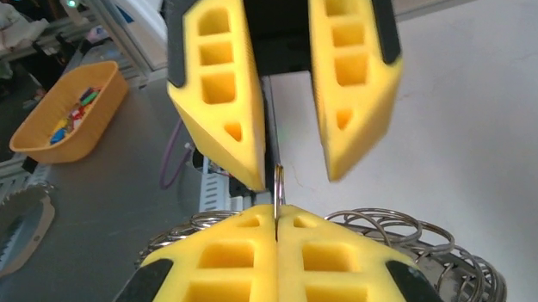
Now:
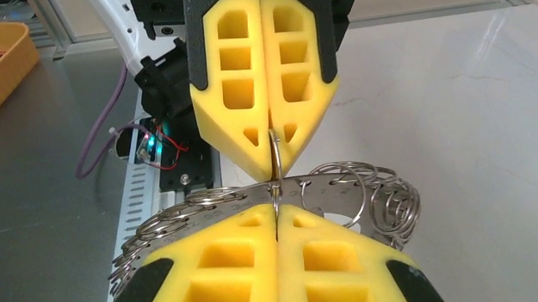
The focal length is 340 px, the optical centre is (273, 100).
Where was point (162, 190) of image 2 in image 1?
[231, 196]
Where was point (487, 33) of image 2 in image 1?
out of view
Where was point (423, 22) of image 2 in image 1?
[487, 1]
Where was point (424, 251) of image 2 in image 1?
[489, 248]
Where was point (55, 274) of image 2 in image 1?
hidden
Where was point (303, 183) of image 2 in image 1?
moved
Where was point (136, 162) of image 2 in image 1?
[209, 172]
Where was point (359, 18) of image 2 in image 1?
[416, 6]
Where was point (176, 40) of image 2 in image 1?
hidden
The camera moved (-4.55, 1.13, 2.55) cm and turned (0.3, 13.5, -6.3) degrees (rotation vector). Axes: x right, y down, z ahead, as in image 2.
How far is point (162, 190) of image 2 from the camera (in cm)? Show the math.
Match in image 1: (231, 196)
Lens distortion: small
Without the rotation = (231, 196) rotated by (-0.3, -13.5, 6.3) degrees = (134, 194)
Parallax in x = 134 − 162 = -28 px
Pixels from centre = 134 − 273 = -139 px
Depth = (focal length × move right − pixels from centre × move ahead) ÷ parallax = (340 × (-4.55) − (-139) × 2.55) ÷ (-28) = (-1547 − (-354.45)) ÷ (-28) = -1192.55 ÷ (-28) = 42.6 cm
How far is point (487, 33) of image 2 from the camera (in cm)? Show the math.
Match in image 1: out of view, so can't triangulate
Depth by eye ≈ 66.1 cm
